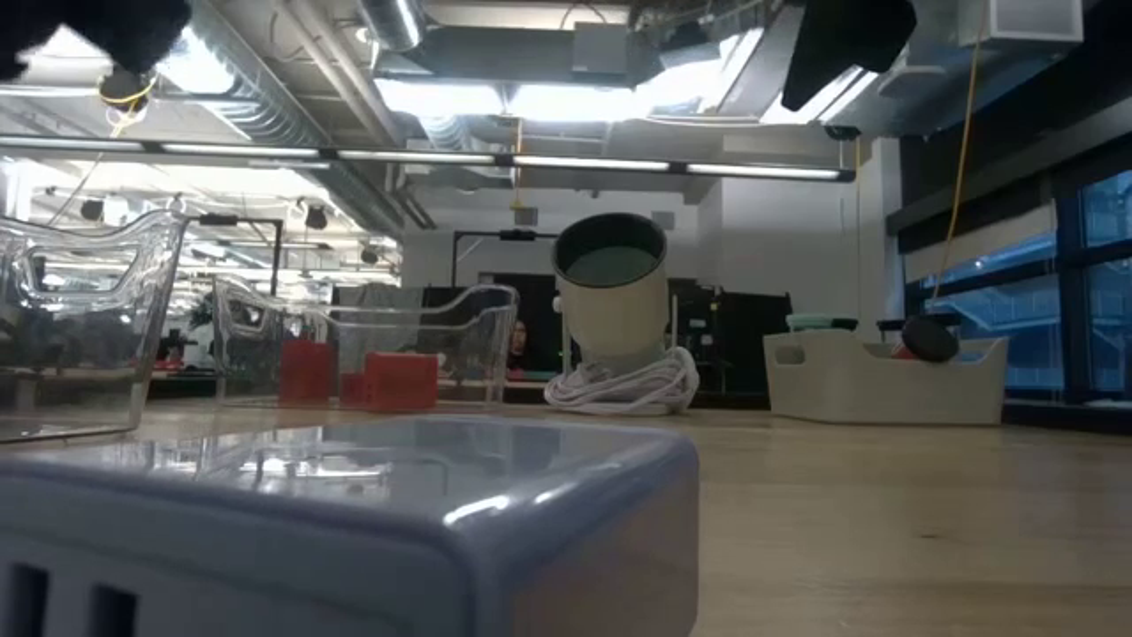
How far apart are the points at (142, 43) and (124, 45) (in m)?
0.014
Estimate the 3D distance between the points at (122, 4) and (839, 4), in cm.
33.9
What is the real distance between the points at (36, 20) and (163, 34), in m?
0.059
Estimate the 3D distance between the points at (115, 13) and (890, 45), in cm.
41.2
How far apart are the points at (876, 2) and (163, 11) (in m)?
0.390
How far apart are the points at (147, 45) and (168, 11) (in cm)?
2.2
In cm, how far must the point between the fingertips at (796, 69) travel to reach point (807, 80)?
3.9
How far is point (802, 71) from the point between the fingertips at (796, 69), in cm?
4.1
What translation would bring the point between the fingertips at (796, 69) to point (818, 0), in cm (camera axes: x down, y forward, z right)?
-1.4, -3.9, -0.6
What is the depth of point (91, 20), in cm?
29.5
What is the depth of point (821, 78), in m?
0.331
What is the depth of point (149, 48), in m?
0.306
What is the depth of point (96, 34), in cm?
30.5
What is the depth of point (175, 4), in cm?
30.0
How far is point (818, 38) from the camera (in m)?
0.337
